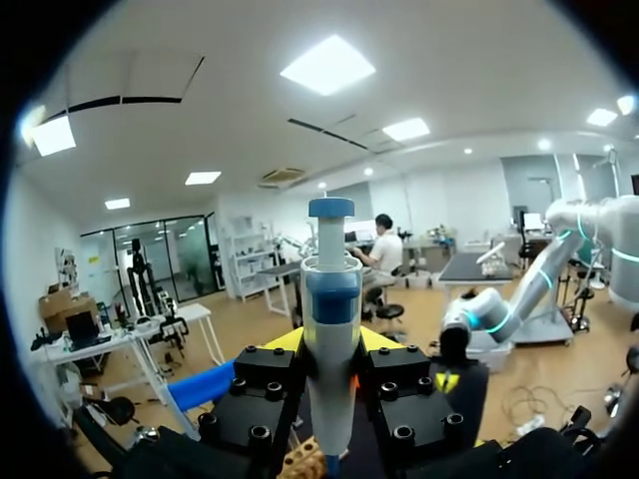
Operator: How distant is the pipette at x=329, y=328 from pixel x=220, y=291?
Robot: roughly 624.4 centimetres
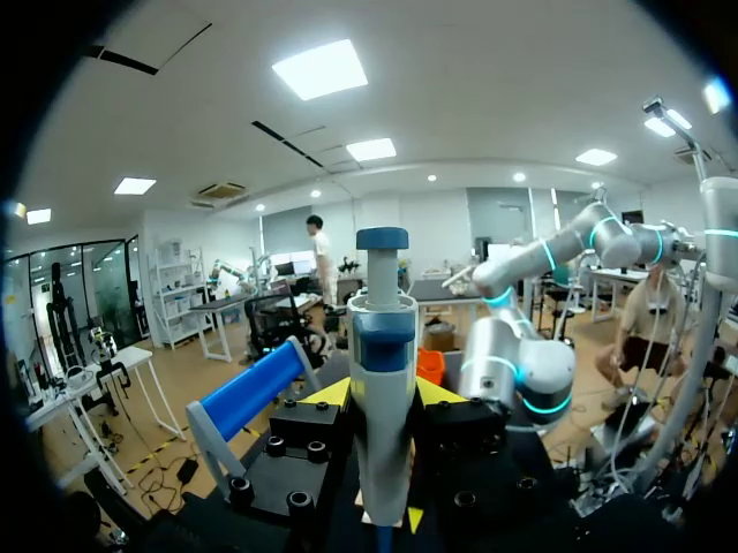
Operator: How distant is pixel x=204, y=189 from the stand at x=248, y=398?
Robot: roughly 427.9 centimetres
